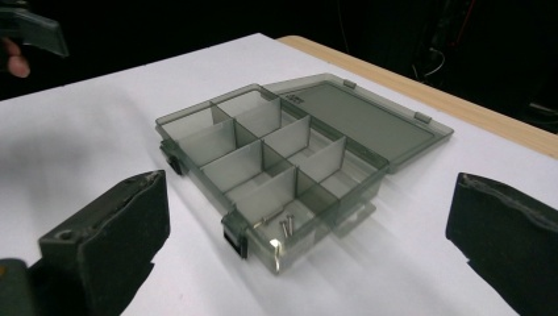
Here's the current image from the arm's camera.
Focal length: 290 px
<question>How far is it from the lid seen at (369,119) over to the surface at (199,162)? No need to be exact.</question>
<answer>209 millimetres</answer>
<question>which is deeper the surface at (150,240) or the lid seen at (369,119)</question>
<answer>The lid seen at (369,119)</answer>
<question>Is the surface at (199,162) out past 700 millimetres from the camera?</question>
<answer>No</answer>
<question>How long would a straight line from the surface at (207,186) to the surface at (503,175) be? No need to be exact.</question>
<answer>284 millimetres</answer>
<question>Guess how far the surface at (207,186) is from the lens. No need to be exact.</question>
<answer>230 millimetres</answer>
